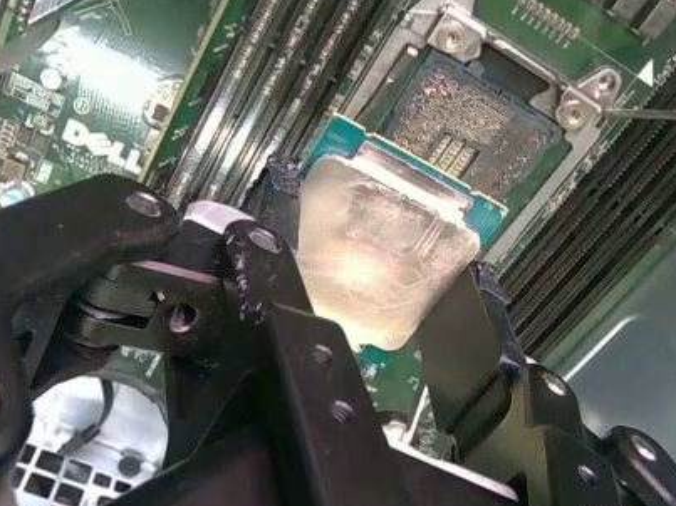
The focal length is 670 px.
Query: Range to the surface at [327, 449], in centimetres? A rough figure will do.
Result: 7cm
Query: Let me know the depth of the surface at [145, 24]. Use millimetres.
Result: 197mm
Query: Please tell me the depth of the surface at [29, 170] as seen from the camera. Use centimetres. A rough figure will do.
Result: 22cm
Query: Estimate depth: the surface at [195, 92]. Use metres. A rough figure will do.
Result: 0.19m
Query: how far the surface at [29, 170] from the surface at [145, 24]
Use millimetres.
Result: 64mm
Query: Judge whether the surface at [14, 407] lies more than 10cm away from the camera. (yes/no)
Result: no
